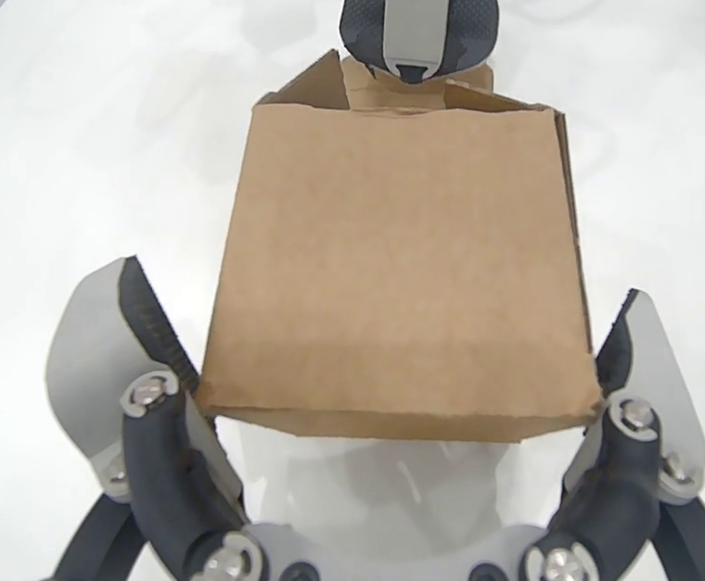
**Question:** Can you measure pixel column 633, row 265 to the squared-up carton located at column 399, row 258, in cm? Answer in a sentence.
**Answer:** My estimate is 13.0 cm.

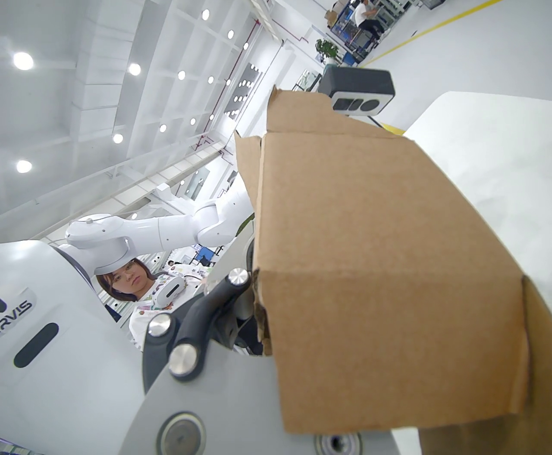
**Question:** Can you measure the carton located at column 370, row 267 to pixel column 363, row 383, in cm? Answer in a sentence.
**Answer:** My estimate is 2.9 cm.

